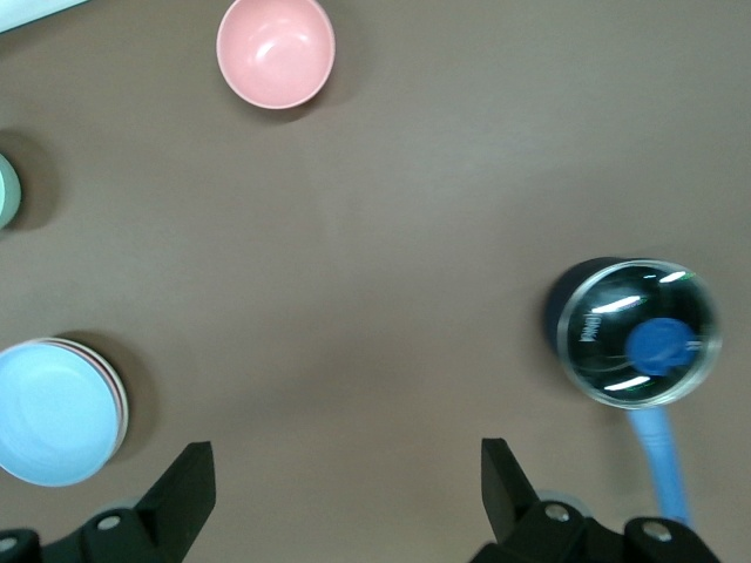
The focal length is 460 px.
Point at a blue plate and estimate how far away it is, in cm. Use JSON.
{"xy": [59, 407], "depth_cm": 61.4}
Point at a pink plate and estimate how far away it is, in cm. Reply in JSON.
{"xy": [275, 43], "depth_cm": 56.4}
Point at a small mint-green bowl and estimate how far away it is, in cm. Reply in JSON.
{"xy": [8, 178], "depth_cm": 57.8}
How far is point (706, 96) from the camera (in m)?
0.55
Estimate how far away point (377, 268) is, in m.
0.60
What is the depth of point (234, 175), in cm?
59.6
